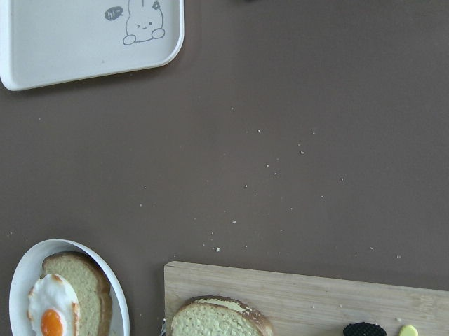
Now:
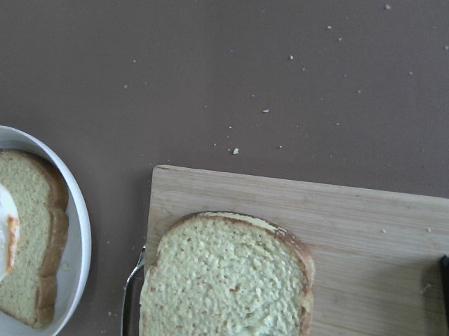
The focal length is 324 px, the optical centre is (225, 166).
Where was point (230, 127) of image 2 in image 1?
[212, 233]
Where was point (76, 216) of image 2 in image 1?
[116, 298]
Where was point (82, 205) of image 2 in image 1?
[119, 290]
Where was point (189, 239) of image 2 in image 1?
[190, 318]
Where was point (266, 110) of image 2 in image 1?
[234, 221]
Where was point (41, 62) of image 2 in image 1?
[82, 188]
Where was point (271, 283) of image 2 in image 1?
out of view
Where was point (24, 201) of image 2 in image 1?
[81, 290]
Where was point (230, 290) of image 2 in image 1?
out of view
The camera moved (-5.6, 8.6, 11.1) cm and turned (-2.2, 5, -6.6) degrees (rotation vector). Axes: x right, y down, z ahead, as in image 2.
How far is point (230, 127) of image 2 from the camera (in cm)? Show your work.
Same point in image 1: (212, 233)
Lens distortion: small
With the camera's turn undone = (212, 233) rotated by (2.2, -5, 6.6) degrees = (177, 217)
Shift in y = 217 − 127 = 90 px
Pixels from centre = 217 − 166 = 51 px
Depth = (focal length × move down − pixels from centre × move ahead) ÷ shift = (324 × 8.6 − 51 × 11.1) ÷ 90 = (2786.4 − 566.1) ÷ 90 = 2220.3 ÷ 90 = 24.7 cm
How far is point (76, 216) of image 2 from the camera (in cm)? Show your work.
Same point in image 1: (116, 298)
Lens distortion: small
With the camera's turn undone = (116, 298) rotated by (2.2, -5, 6.6) degrees = (71, 273)
Shift in y = 273 − 216 = 57 px
Pixels from centre = 273 − 166 = 107 px
Depth = (focal length × move down − pixels from centre × move ahead) ÷ shift = (324 × 8.6 − 107 × 11.1) ÷ 57 = (2786.4 − 1187.7) ÷ 57 = 1598.7 ÷ 57 = 28.0 cm
